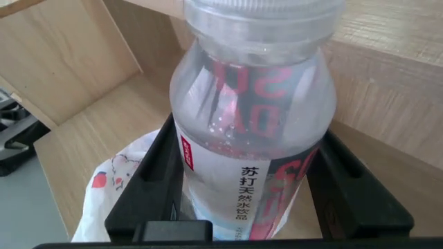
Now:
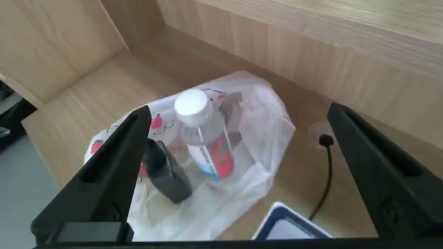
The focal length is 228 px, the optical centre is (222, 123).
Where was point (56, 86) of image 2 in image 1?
[70, 108]
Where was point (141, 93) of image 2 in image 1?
[153, 118]
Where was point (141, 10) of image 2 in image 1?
[157, 34]
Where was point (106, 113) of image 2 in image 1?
[116, 138]
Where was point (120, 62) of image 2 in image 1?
[134, 85]
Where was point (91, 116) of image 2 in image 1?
[100, 140]
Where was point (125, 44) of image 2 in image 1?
[140, 67]
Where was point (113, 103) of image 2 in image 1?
[124, 127]
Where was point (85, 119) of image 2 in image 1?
[95, 143]
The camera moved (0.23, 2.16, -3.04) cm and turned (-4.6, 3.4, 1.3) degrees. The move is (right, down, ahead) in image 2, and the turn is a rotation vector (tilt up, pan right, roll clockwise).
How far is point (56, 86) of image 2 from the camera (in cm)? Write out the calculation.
Same point in image 1: (70, 108)
Lens distortion: small
With the camera's turn undone = (70, 108) rotated by (4.6, -3.4, -1.3) degrees = (48, 92)
Parallax in x = 48 − 56 = -8 px, too small to triangulate
Depth ≈ 60.9 cm
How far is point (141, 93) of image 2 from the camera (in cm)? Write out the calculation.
Same point in image 1: (153, 118)
Lens distortion: small
With the camera's turn undone = (153, 118) rotated by (4.6, -3.4, -1.3) degrees = (137, 101)
Parallax in y = 101 − 93 = 8 px, too small to triangulate
Depth ≈ 54.9 cm
